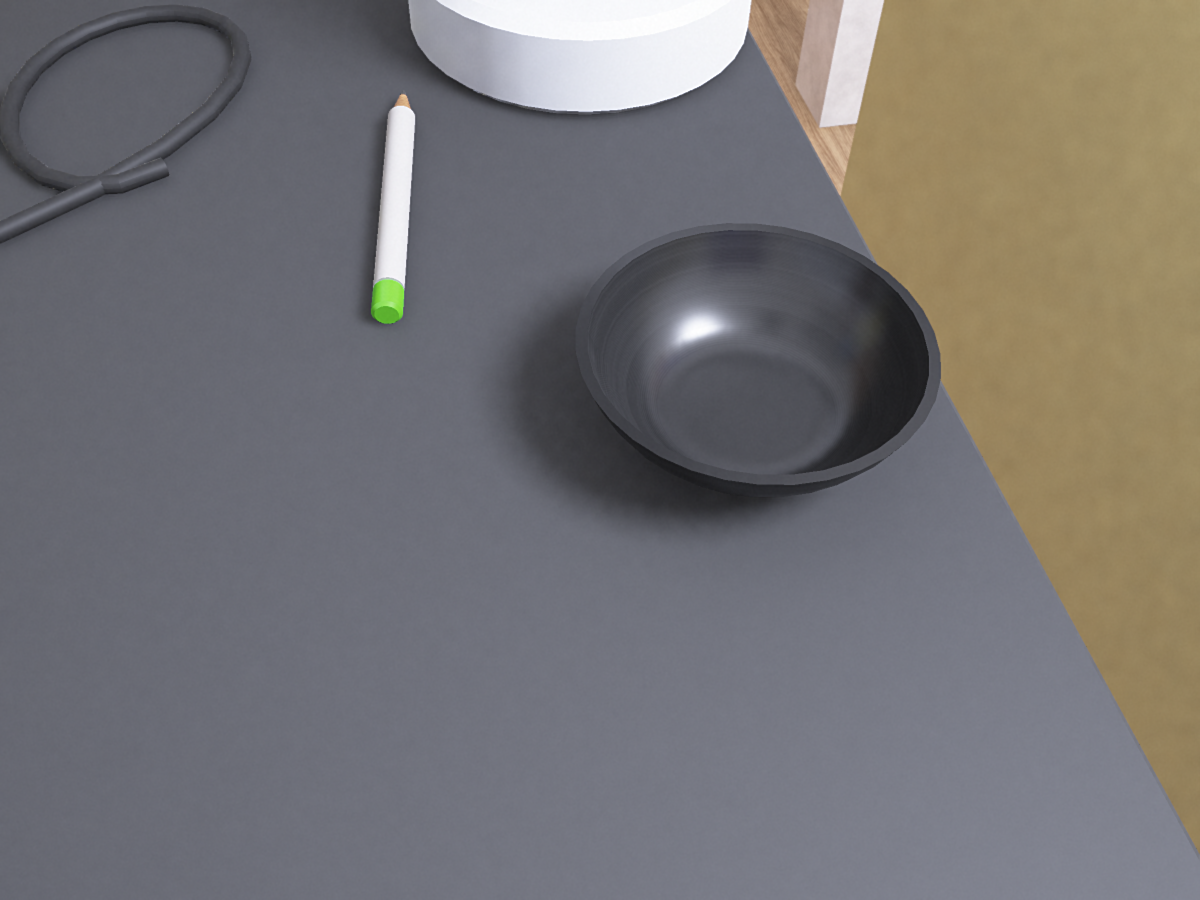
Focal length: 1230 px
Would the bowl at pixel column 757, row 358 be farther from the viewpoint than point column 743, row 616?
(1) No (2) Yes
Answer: (2)
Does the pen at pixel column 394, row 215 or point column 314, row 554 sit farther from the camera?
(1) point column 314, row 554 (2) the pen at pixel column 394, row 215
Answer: (2)
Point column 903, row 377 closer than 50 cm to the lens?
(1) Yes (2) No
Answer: (1)
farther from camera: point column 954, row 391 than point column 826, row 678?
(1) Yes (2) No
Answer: (1)
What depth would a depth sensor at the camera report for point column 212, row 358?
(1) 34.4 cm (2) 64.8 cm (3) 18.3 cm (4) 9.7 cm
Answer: (1)
